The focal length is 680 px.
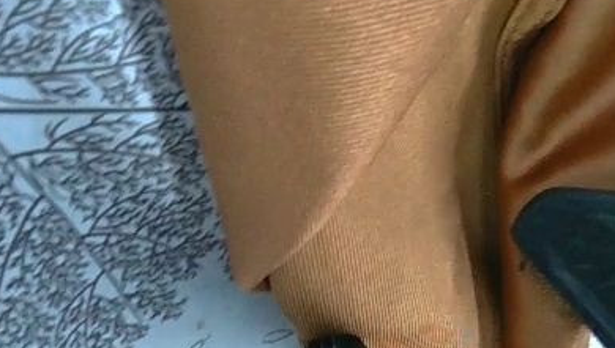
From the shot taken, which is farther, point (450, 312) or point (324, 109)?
point (450, 312)

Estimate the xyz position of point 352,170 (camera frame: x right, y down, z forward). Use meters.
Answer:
(0.007, 0.000, 0.105)

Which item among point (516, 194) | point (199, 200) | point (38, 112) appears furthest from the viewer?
point (516, 194)

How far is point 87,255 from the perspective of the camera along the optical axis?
4.14 inches

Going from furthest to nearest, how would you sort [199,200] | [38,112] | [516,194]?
[516,194], [199,200], [38,112]

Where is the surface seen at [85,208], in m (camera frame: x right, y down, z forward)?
(-0.033, 0.005, 0.102)

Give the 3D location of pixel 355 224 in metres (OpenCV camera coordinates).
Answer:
(0.009, 0.009, 0.121)

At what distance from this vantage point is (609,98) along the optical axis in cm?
13.0

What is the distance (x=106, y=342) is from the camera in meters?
0.113

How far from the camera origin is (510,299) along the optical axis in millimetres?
144

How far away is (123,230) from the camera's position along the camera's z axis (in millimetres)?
107

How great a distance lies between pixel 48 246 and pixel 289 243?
0.118ft

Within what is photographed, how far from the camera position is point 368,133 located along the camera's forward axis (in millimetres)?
103

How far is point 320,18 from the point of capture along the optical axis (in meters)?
0.094

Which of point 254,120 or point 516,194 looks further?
point 516,194

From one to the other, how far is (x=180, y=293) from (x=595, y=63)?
0.089m

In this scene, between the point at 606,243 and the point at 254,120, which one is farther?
the point at 606,243

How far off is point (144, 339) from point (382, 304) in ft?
0.146

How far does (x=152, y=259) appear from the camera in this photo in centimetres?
11.2

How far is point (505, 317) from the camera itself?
0.148m

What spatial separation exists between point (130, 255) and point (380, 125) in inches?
1.77
